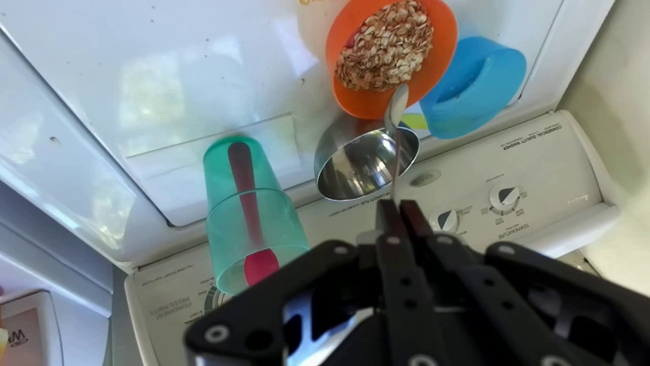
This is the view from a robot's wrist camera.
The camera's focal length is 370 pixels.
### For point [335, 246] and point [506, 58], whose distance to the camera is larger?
point [506, 58]

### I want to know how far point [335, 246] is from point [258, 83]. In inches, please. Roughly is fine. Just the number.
10

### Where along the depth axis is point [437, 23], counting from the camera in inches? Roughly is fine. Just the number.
13

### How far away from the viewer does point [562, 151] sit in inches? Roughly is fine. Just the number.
21

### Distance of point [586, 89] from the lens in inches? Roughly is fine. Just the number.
24

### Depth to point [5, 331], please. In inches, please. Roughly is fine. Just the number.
16

